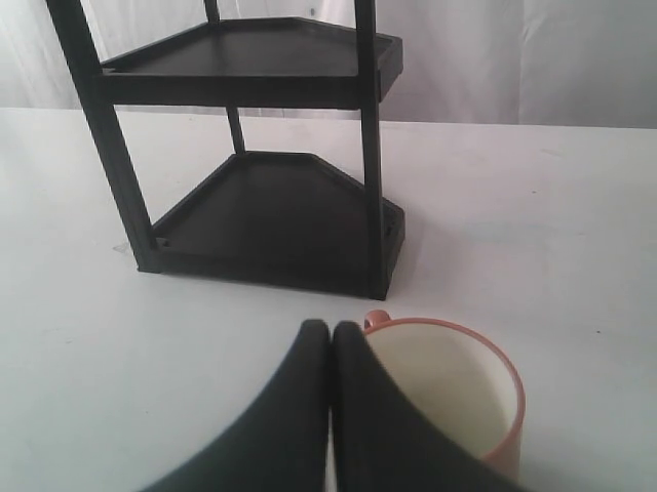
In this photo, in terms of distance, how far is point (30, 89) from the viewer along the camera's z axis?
1143 millimetres

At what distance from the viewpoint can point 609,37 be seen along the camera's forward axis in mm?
688

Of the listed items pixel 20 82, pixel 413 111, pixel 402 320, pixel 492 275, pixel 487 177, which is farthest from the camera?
pixel 20 82

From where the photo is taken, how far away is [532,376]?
319 millimetres

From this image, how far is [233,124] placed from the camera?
607 millimetres

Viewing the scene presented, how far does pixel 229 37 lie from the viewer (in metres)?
0.499

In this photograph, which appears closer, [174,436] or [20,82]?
[174,436]

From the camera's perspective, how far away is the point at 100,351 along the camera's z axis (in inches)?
14.97

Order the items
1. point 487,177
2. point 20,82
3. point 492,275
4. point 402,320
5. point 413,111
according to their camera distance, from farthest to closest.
point 20,82, point 413,111, point 487,177, point 492,275, point 402,320

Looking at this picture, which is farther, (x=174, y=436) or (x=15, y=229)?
(x=15, y=229)

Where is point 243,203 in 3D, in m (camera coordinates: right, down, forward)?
(-0.087, -0.022, 0.529)

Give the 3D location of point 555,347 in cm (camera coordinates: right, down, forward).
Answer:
(15.1, 8.1, 33.7)

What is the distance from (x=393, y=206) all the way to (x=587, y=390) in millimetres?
227

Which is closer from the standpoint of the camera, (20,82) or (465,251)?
(465,251)

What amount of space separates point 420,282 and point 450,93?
0.486 meters

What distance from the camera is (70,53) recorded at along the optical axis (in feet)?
1.174

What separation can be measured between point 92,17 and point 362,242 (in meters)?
0.863

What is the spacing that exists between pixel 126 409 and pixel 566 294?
31.9 centimetres

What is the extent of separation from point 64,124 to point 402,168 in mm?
619

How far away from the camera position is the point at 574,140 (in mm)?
614

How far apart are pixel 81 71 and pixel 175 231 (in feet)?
0.564

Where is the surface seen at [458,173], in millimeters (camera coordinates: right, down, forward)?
(147, -58, 569)

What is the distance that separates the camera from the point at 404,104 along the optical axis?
0.843m
